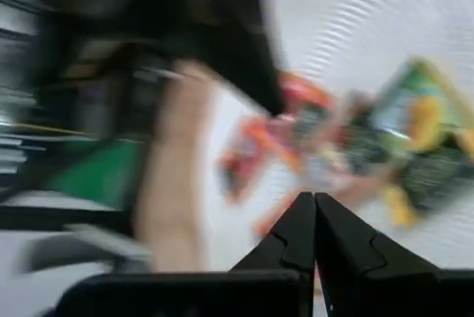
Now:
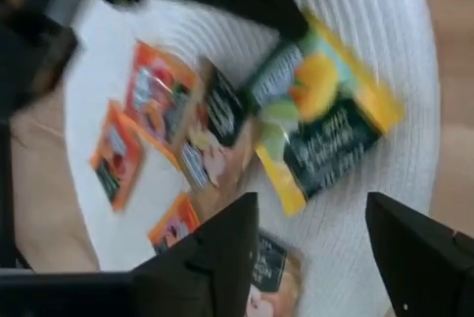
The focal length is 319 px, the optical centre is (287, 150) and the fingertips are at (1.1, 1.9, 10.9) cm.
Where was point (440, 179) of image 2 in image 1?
out of view
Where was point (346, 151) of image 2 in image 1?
[452, 182]
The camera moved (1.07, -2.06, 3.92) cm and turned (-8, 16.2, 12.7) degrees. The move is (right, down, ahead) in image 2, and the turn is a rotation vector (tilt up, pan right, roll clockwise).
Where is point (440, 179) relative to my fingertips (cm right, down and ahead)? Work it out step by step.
Match in image 1: out of view, so can't triangulate
Estimated depth ≈ 11.9 cm
Right of the camera = (x - centre x) · depth / focal length = (440 - 287) · 11.9 / 319 = 5.7 cm
Down from the camera = (y - centre y) · depth / focal length = (179 - 150) · 11.9 / 319 = 1.1 cm
From the fingertips = (right, down, depth) - fingertips = (5.7, 1.1, 11.9) - (1.1, 1.9, 10.9) = (4.6, -0.8, 1.0) cm
Between the fingers? maybe
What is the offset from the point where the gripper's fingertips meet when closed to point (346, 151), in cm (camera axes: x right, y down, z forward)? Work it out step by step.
Match in image 1: (452, 182)
Lens distortion: small
Corrected for the turn = (452, 182) rotated by (8, -16.2, -12.7) degrees = (349, 112)
Parallax in y = 112 - 151 = -39 px
Pixels from centre = 112 - 150 = -38 px
Depth = (focal length · move down - pixels from centre · move ahead) / parallax = (319 · (-2.06) - (-38) · 3.92) / (-39) = (-657.14 - (-148.96)) / (-39) = -508.18 / (-39) = 13.0 cm
Right of the camera = (x - centre x) · depth / focal length = (346 - 287) · 13.0 / 319 = 2.4 cm
Down from the camera = (y - centre y) · depth / focal length = (151 - 150) · 13.0 / 319 = 0.0 cm
From the fingertips = (right, down, depth) - fingertips = (2.4, 0.0, 13.0) - (1.1, 1.9, 10.9) = (1.3, -1.9, 2.1) cm
Between the fingers? no
